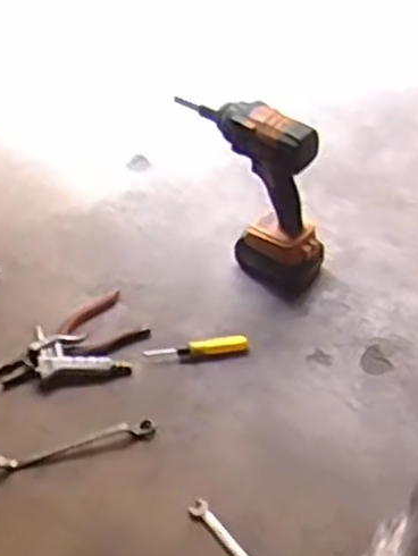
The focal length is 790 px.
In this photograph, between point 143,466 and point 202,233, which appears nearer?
point 143,466

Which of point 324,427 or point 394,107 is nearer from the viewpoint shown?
point 324,427

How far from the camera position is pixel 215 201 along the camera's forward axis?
1.273 meters

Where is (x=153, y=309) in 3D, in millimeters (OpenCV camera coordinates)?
(-75, 43, 1085)

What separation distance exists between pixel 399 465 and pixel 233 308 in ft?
1.026

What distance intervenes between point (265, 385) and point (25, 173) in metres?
0.624

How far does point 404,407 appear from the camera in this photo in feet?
3.118

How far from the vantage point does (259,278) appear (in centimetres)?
112.3

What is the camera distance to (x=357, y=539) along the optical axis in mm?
816

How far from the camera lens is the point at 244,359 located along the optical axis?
1004 millimetres

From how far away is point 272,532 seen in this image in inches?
32.79

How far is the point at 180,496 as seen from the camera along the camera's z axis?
87.1 cm

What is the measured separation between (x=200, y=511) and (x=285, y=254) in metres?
0.381

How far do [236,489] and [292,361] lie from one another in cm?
19.8

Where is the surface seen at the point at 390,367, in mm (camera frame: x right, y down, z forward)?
(231, 113, 994)

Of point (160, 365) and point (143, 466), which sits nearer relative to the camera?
point (143, 466)

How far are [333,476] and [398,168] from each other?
638 millimetres

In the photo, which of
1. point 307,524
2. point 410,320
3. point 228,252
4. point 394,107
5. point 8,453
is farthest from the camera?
point 394,107

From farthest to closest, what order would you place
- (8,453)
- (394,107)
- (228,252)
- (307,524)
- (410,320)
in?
(394,107), (228,252), (410,320), (8,453), (307,524)

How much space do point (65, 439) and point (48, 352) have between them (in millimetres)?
132

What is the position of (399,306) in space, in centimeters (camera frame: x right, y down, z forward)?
(26.0, 3.9, 106.3)

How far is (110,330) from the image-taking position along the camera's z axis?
1054 mm

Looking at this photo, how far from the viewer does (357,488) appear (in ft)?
2.857
